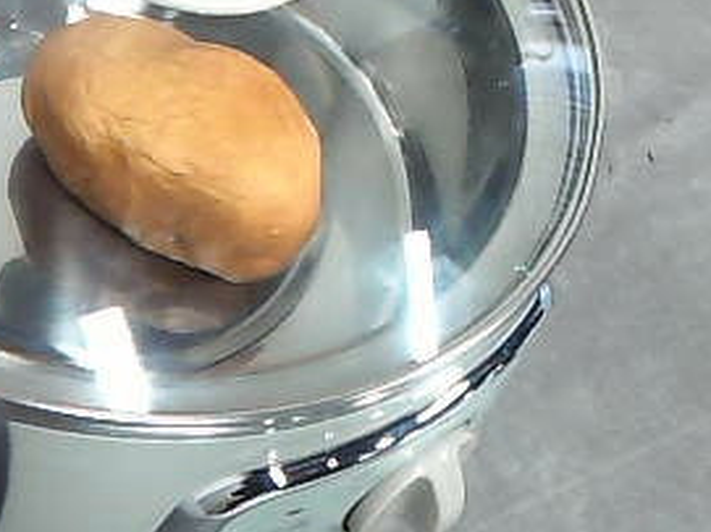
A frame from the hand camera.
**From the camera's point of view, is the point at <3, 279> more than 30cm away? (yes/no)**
Yes.

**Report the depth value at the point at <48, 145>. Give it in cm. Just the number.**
33.9

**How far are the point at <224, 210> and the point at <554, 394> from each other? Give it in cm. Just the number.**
17.1

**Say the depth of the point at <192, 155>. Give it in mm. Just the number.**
321

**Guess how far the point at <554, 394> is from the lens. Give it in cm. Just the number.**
44.1

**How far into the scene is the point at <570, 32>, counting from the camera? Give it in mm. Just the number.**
338

